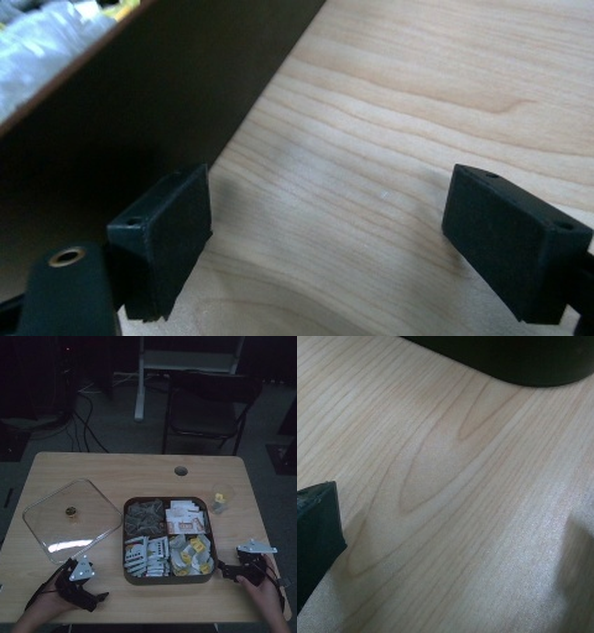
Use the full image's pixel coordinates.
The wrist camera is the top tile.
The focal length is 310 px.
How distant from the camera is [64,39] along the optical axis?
7.3 centimetres

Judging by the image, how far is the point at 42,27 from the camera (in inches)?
2.83

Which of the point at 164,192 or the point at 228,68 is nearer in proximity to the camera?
the point at 164,192

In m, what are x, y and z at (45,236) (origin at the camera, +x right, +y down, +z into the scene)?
(-0.053, 0.015, 0.064)

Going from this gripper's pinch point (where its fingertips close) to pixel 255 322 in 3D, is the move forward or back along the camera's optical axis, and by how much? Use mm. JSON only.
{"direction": "back", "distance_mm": 21}

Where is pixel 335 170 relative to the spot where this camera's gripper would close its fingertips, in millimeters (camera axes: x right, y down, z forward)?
(6, -6, 3)

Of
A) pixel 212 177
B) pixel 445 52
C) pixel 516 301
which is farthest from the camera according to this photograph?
pixel 445 52

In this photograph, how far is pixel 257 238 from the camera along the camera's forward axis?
104mm

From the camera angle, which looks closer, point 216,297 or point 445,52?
point 216,297

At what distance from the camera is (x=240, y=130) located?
0.126 meters

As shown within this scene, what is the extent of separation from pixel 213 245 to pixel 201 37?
6.6cm

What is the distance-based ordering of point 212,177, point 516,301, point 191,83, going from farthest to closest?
point 212,177
point 191,83
point 516,301

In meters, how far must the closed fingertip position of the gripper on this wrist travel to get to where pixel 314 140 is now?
0.020

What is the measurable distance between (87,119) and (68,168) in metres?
0.011

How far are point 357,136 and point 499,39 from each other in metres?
0.090

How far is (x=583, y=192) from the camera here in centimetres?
10.5

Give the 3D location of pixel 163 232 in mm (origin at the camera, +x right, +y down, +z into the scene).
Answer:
(-28, 14, 64)

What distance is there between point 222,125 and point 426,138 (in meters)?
0.079

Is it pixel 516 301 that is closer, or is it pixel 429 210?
pixel 516 301

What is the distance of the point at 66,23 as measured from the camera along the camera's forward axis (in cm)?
7.3

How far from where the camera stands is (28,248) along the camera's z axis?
6.2cm

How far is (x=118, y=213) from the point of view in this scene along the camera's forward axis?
0.249 ft

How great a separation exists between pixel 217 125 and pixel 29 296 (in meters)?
0.074

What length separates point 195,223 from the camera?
81 mm

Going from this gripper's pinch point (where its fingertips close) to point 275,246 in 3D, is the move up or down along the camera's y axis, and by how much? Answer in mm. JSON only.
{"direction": "down", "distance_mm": 20}

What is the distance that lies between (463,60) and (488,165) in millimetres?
56

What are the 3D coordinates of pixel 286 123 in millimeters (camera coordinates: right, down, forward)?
(-4, -18, 127)
